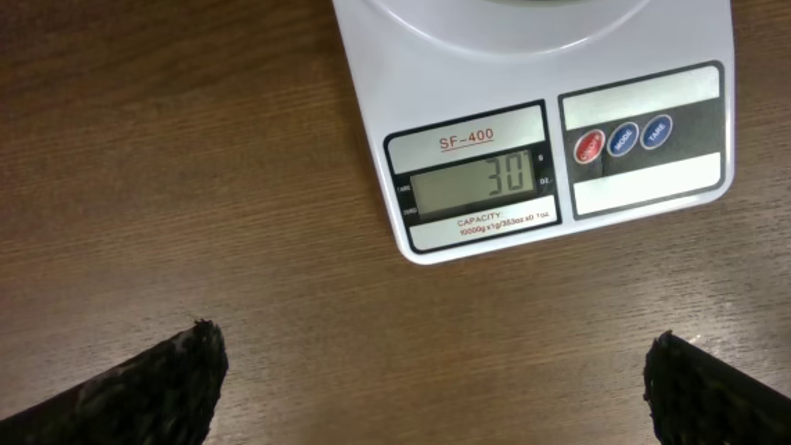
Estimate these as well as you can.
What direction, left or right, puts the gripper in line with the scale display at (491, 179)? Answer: right
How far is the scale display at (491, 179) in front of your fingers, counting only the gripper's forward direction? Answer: 0.106 meters
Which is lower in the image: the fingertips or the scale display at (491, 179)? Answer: the fingertips
